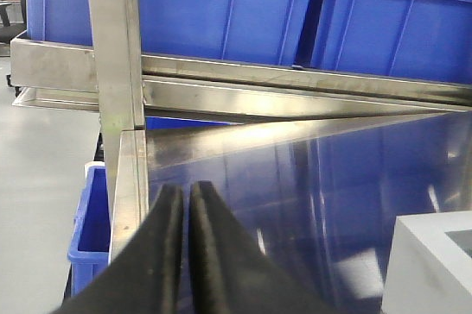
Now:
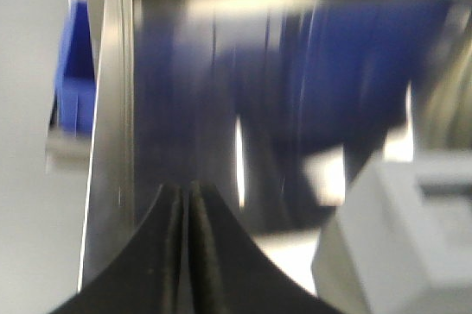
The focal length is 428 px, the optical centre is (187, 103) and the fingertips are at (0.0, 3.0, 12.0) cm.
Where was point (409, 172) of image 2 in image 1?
[437, 227]
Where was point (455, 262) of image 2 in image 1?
out of view
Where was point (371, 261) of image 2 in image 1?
out of view
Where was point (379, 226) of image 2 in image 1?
[424, 291]
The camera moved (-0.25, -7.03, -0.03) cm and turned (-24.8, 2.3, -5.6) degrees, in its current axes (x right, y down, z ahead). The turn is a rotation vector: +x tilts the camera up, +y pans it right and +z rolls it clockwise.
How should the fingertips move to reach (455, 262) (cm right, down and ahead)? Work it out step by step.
In image 1: out of view, so can't triangulate
Depth by eye ≈ 24.1 cm
Right of the camera ≈ 14.9 cm
Down from the camera ≈ 8.9 cm
From the fingertips = (right, down, depth) − fingertips = (14.9, 8.9, 24.1) − (0.0, 3.0, 12.0) = (14.9, 5.9, 12.1) cm
Between the fingers? no
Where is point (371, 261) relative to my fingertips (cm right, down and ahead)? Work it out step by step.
In image 1: out of view, so can't triangulate
Depth by eye ≈ 29.1 cm
Right of the camera ≈ 12.3 cm
Down from the camera ≈ 10.7 cm
From the fingertips = (right, down, depth) − fingertips = (12.3, 10.7, 29.1) − (0.0, 3.0, 12.0) = (12.3, 7.7, 17.1) cm
Between the fingers? no
